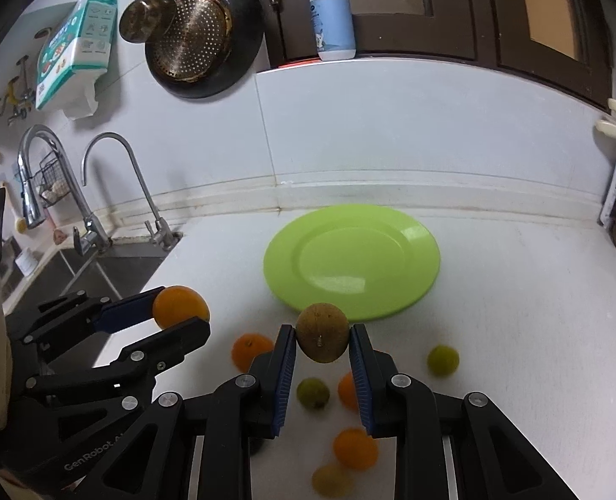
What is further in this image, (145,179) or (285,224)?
(145,179)

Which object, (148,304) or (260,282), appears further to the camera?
(260,282)

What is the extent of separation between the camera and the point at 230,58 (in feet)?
0.97

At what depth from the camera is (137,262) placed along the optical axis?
46.1 cm

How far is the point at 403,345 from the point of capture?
225 mm

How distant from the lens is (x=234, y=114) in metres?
0.39

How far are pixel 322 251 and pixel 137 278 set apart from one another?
0.35 metres

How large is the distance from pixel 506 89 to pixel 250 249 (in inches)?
19.06

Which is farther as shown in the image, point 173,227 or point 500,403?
point 173,227

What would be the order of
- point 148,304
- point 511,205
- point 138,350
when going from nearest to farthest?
point 138,350, point 148,304, point 511,205

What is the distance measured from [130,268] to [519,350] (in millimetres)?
641

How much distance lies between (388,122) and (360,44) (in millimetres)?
156

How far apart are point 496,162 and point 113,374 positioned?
0.52 m

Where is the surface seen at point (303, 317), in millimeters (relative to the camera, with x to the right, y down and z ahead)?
(-2, 30, 115)

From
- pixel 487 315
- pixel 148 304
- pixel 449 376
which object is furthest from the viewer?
pixel 487 315

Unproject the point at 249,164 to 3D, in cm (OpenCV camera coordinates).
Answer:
(-10.5, -15.4, 44.3)

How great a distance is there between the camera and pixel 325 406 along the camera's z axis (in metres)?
0.19

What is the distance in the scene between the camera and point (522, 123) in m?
0.28

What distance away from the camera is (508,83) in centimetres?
25.0

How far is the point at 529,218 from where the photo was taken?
346 mm

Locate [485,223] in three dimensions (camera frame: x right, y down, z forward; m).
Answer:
(0.289, -0.047, 0.354)

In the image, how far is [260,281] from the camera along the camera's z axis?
330 millimetres

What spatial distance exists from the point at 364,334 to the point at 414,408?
0.05 metres
